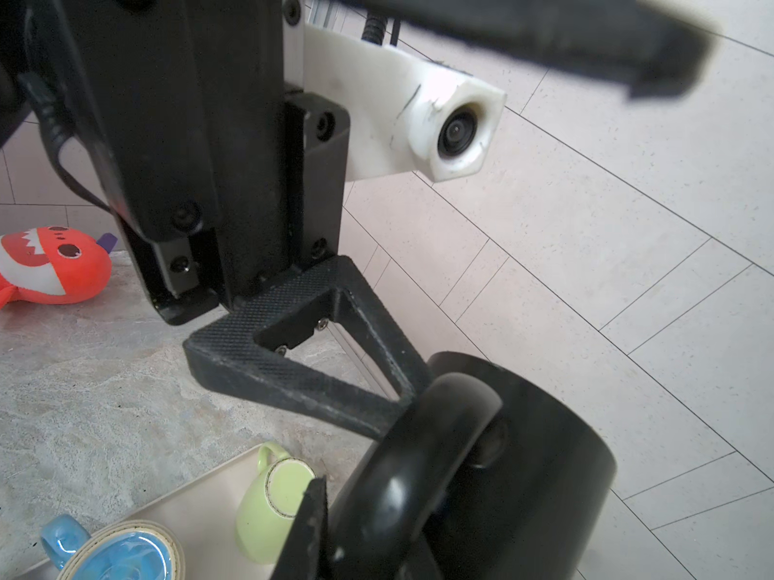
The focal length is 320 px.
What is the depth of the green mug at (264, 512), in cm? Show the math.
True size ≈ 12.1 cm
Edge pixels: (245, 555), (290, 454)
Size in pixels = √((290 − 245)² + (555 − 454)²) = 111 px
Depth = focal length × true size / size in pixels = 320 × 12.1 / 111 = 34.9 cm
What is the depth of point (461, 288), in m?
0.510
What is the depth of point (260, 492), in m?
0.335
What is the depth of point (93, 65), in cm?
5.4
